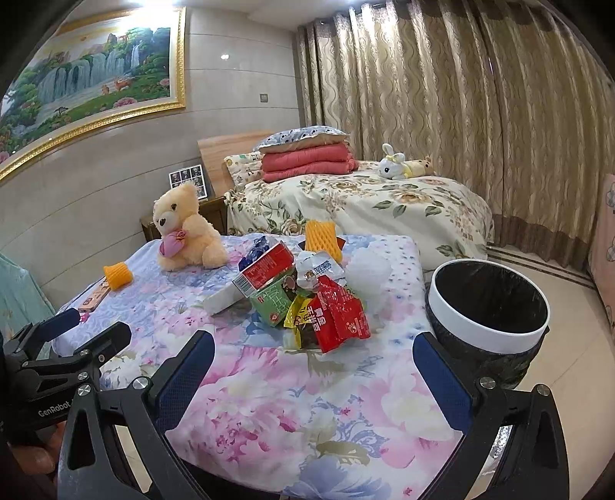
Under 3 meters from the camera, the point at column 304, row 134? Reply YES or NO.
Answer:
YES
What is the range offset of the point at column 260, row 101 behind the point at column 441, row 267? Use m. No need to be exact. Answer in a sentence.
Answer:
Depth-wise, the point at column 260, row 101 exceeds the point at column 441, row 267 by 1.4 meters.
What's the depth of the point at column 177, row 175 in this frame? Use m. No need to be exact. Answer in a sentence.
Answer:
The camera's distance to the point at column 177, row 175 comes out to 1.3 meters.
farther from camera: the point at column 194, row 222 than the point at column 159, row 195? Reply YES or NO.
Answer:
NO
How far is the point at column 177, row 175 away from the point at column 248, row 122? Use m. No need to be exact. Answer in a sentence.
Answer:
The point at column 177, row 175 and the point at column 248, row 122 sit about 0.8 meters from each other.
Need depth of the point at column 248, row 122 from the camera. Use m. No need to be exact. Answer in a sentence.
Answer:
The point at column 248, row 122 has a depth from the camera of 1.8 meters.
